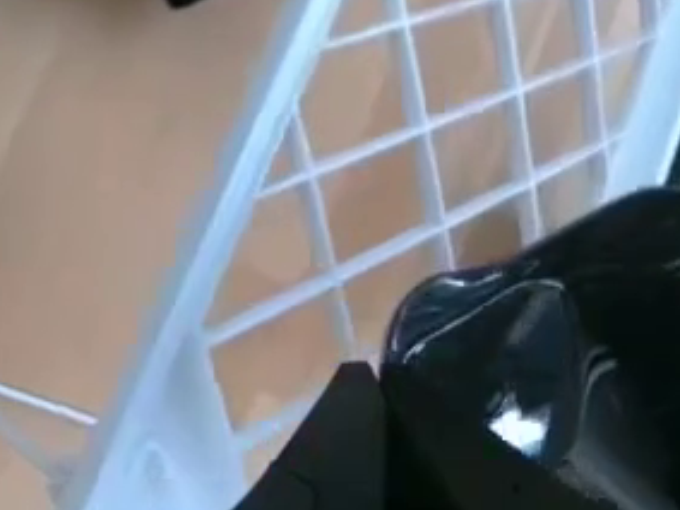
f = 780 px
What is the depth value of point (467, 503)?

0.066 meters.

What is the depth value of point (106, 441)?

0.143 meters.

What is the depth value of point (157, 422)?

0.149 meters.

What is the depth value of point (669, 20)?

0.254 meters.

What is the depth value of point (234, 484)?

0.162 meters.

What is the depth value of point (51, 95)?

0.272 meters.

